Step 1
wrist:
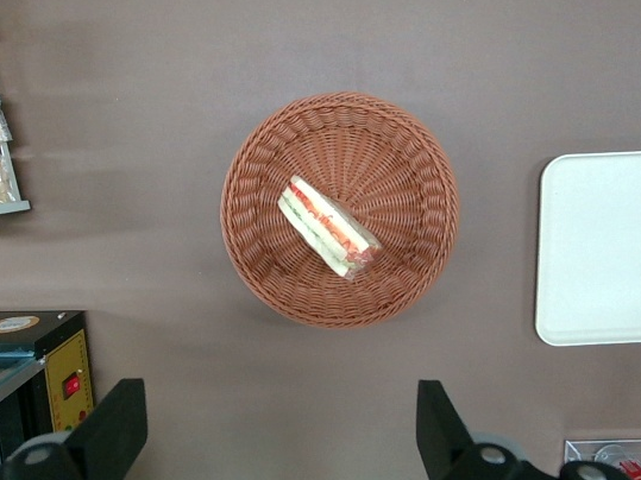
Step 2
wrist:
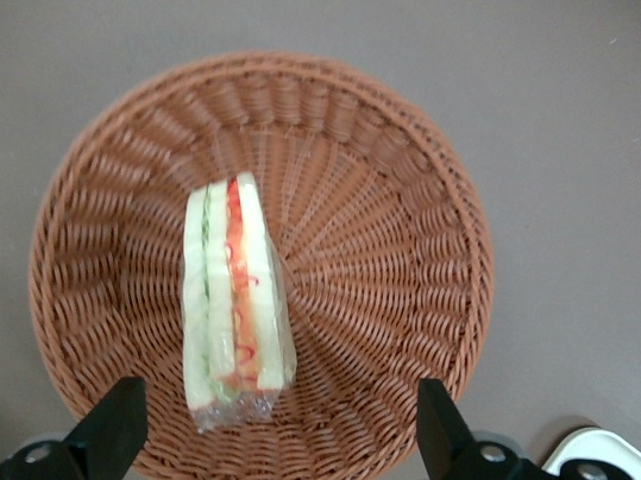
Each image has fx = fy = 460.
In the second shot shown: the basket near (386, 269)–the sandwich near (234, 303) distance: 14.0 centimeters
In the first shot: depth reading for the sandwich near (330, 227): 51.7 centimeters
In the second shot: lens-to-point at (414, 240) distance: 34.0 centimeters
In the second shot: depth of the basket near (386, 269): 33.5 centimeters
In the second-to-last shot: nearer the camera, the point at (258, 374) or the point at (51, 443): the point at (51, 443)
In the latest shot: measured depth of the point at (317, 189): 33.1 centimeters
